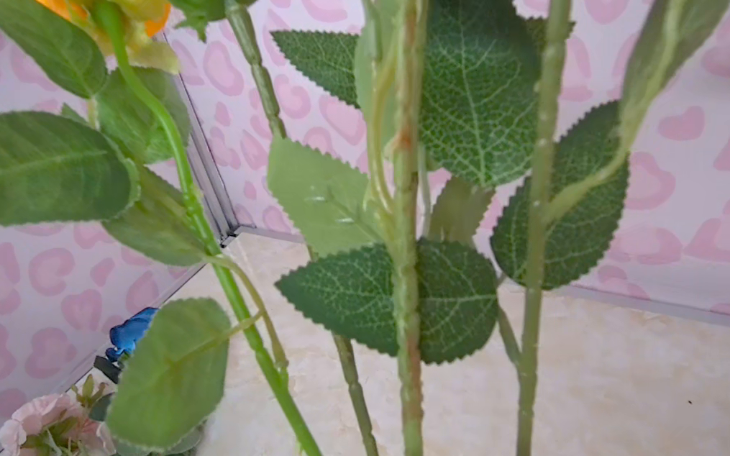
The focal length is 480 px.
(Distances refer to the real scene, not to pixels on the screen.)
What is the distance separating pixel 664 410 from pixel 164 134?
0.453m

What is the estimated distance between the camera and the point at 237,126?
741 mm

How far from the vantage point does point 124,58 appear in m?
0.169

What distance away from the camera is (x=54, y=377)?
67.6 cm

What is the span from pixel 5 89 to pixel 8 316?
0.258 metres

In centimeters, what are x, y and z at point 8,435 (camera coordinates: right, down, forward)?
(-34.4, 18.9, 48.4)

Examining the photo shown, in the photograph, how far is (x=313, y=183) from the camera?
0.487 feet

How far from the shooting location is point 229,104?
2.370 ft

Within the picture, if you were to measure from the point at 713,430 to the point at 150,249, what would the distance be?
1.505 ft

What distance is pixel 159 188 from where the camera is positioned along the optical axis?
0.513ft

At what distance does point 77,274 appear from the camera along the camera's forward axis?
0.685 m

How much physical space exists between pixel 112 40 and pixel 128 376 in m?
0.113

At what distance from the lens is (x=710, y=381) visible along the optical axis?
42.4 cm

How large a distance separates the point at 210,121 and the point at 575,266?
0.722 m

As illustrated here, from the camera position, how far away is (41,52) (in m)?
0.144

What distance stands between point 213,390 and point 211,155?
720 millimetres

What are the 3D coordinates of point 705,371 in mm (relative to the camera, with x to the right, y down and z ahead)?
(318, 125, 432)

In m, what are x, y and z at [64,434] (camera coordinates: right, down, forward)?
(-0.306, 0.199, 0.508)
